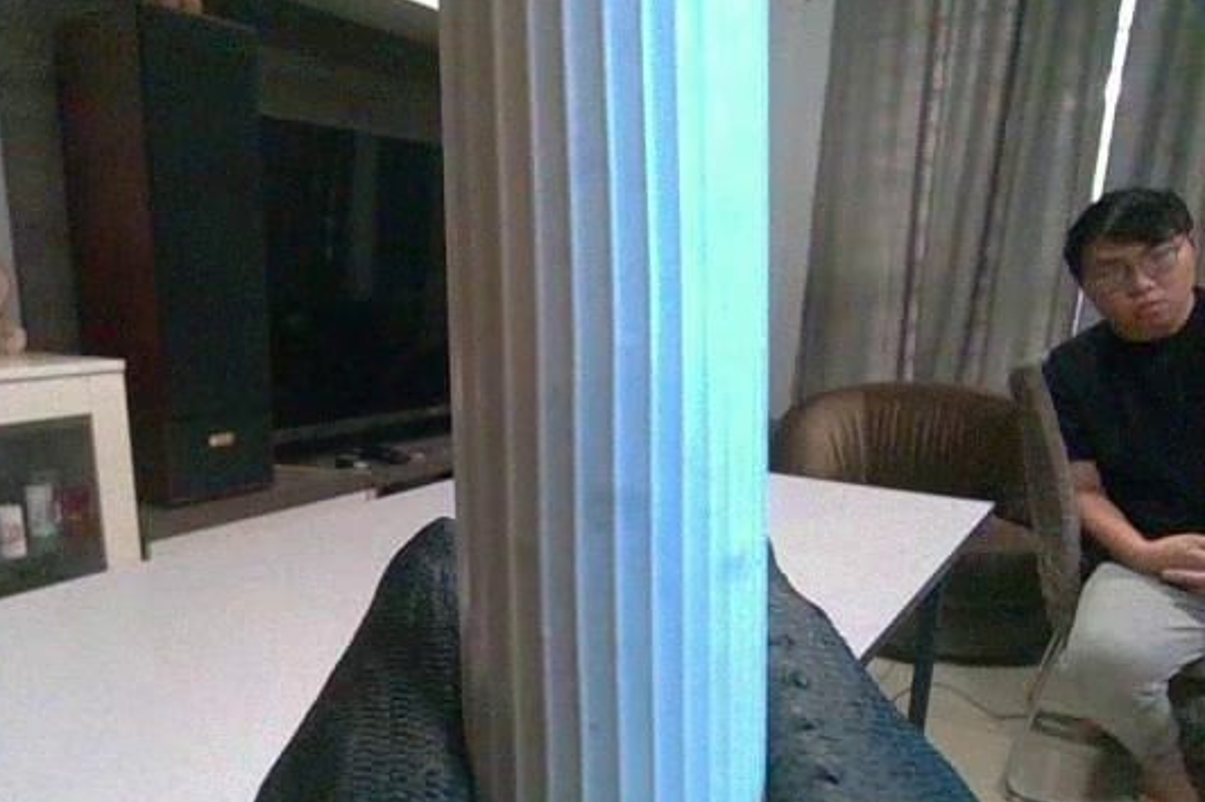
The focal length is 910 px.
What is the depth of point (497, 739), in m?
0.06
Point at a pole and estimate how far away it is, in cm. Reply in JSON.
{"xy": [603, 411], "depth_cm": 5.8}
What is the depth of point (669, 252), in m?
0.06
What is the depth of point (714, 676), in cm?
6.0
